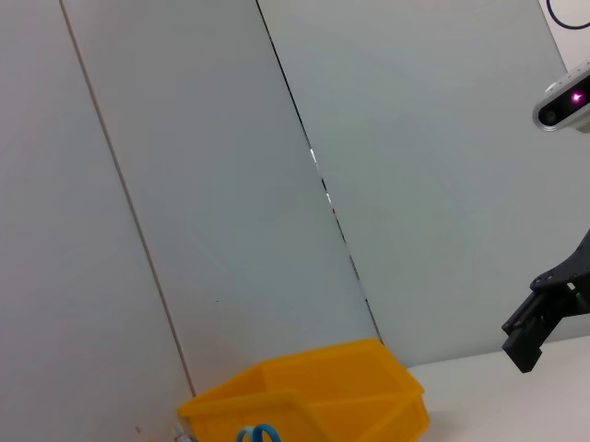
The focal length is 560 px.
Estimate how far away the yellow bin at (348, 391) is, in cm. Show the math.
Real span: about 23.1 cm
Edges: (211, 390), (422, 390)
Span in pixels = 422 - 211 = 211 px
Depth = focal length * real span / span in pixels = 560 * 23.1 / 211 = 61.3 cm
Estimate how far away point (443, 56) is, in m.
0.84
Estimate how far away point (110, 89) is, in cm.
67.8
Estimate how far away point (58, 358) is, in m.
0.53
